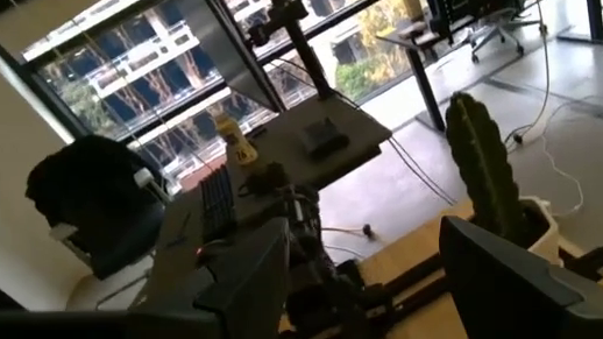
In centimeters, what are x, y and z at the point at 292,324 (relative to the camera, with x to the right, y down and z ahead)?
(-0.9, 18.4, 45.0)

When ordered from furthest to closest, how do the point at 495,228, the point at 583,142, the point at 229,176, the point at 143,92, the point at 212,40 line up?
the point at 143,92
the point at 583,142
the point at 229,176
the point at 212,40
the point at 495,228

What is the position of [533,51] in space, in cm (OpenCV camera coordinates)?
(193.4, -98.0, 295.8)

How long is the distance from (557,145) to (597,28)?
1306 millimetres

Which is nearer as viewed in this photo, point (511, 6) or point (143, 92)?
point (511, 6)

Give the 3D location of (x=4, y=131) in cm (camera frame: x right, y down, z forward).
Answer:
(-220.0, -28.6, 298.4)

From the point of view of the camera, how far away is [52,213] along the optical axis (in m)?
2.382

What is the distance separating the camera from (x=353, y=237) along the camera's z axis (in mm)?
2265

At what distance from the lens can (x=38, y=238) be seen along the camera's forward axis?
3.281 m

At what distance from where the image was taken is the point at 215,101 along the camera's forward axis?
3564 millimetres

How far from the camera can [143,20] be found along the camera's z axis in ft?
10.615

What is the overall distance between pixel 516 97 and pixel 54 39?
3.592 meters

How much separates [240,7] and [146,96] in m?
1.139

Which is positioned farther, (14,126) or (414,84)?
(414,84)

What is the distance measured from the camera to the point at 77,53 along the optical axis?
3.226 meters

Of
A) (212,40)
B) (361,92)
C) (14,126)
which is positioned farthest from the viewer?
(361,92)

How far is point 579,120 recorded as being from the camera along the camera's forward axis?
2.075 meters

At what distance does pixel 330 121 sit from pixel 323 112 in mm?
158

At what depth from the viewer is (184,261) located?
108.4 cm

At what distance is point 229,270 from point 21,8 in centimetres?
379.0

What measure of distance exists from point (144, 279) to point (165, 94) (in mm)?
1577

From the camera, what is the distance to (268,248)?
83 mm

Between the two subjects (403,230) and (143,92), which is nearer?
(403,230)
